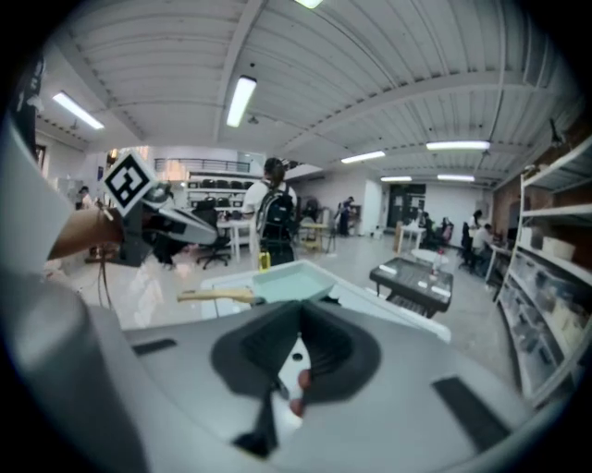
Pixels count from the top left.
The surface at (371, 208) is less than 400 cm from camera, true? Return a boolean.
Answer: false
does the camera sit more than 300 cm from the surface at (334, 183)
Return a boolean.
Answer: true
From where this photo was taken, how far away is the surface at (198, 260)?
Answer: 235.9 cm
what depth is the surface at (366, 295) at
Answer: 53.6 cm
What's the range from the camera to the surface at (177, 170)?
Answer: 587.7 cm
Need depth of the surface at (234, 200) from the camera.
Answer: 326.0 cm
